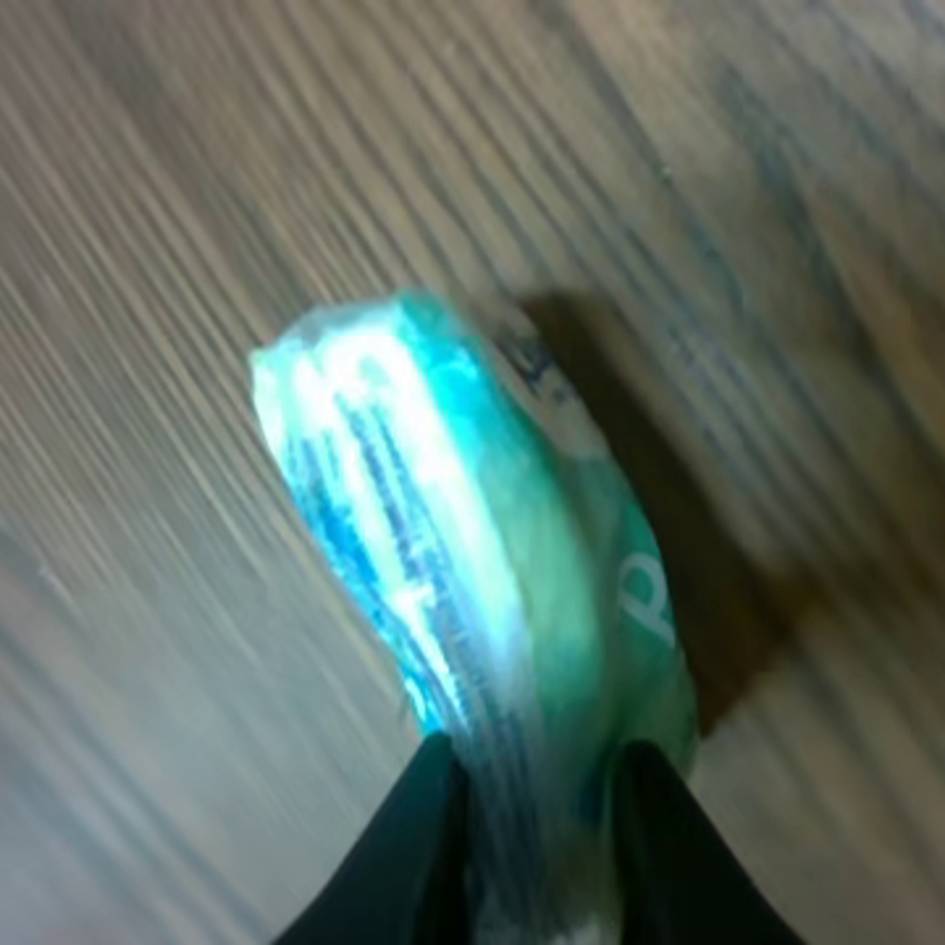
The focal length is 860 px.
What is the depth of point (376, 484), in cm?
9.1
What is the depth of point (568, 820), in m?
0.09
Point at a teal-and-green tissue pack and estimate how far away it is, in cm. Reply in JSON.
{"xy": [465, 502], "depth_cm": 8.9}
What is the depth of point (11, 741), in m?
0.19
